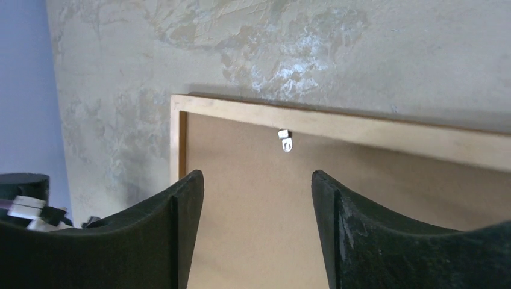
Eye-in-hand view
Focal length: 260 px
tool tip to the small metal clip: 6 centimeters
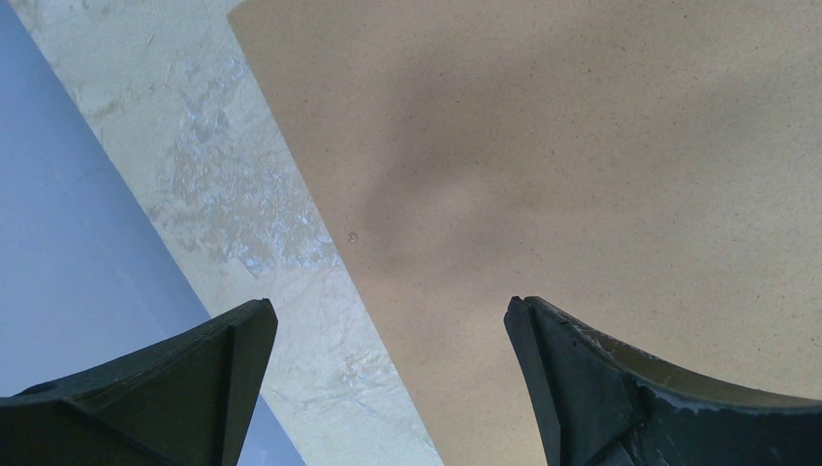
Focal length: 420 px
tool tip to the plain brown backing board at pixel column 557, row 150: 10 centimeters
